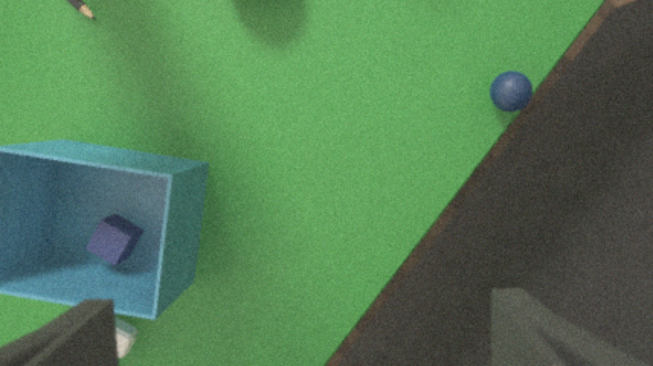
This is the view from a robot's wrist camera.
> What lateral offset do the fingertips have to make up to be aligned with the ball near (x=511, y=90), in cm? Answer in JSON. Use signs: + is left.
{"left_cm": -13.3}
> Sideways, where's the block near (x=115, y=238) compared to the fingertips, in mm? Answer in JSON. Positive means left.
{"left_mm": 173}
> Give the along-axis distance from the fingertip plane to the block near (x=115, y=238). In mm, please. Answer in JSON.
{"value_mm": 334}
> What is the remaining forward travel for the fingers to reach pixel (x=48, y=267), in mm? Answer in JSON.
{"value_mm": 337}
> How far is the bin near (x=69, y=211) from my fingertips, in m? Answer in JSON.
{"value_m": 0.430}
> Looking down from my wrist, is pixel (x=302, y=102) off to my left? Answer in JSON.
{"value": true}
